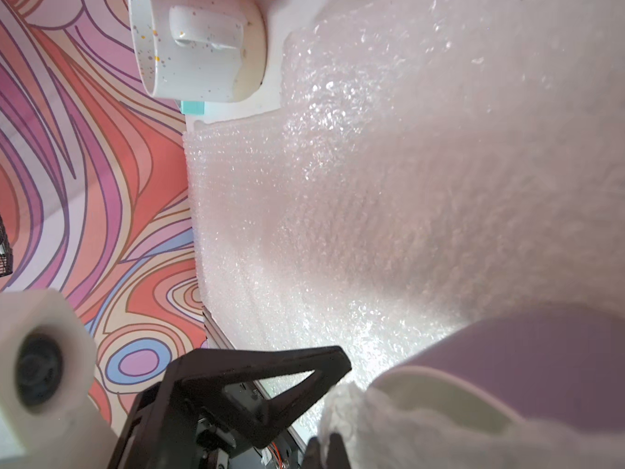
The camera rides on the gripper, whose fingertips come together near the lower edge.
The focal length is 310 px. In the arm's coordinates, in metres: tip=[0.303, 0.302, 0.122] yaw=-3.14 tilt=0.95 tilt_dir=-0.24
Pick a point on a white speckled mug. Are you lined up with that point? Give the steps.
White speckled mug: at (197, 50)
Going straight down, the gripper lands at: (356, 439)
Offset right in the image ≈ -0.209 m
Offset up in the image ≈ 0.163 m
Image right, in the arm's axes = (cos(yaw), sin(yaw)) = (cos(-3.14), sin(-3.14)) = (-1.000, -0.002)
Image up, in the arm's axes = (-sin(yaw), cos(yaw)) = (0.002, -1.000)
Move = offset right · image right + offset up · image up = -0.209 · (-1.000, -0.002) + 0.163 · (0.002, -1.000) = (0.209, -0.163) m
Goal = tip + move = (0.303, 0.302) + (0.209, -0.163) = (0.512, 0.139) m
Distance to move = √(0.209² + (-0.163)²) = 0.265 m
Lined up (within 0.02 m)? 0.265 ≥ 0.02, so no
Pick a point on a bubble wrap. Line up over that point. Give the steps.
Bubble wrap: at (429, 190)
Going straight down, the gripper lands at: (356, 439)
Offset right in the image ≈ -0.049 m (as if seen from straight overhead; perspective puts the point's pixel right of the landing spot)
Offset up in the image ≈ 0.071 m
Image right, in the arm's axes = (cos(yaw), sin(yaw)) = (cos(-3.14), sin(-3.14)) = (-1.000, -0.002)
Image up, in the arm's axes = (-sin(yaw), cos(yaw)) = (0.002, -1.000)
Move = offset right · image right + offset up · image up = -0.049 · (-1.000, -0.002) + 0.071 · (0.002, -1.000) = (0.049, -0.071) m
Goal = tip + move = (0.303, 0.302) + (0.049, -0.071) = (0.352, 0.231) m
Distance to move = √(0.049² + (-0.071)²) = 0.086 m
Lined up before moving (within 0.02 m)? 0.086 ≥ 0.02, so no
